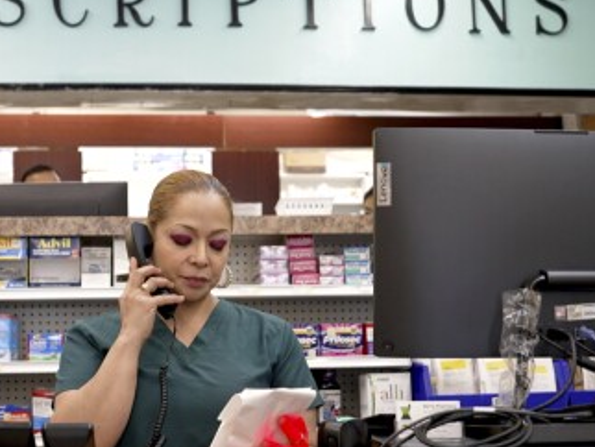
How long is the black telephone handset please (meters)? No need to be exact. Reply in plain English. Best guess, 0.2 meters.
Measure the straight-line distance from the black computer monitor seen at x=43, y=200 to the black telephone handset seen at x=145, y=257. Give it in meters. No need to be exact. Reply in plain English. That's roughly 1.5 meters.
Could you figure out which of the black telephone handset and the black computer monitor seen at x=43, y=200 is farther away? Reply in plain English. the black computer monitor
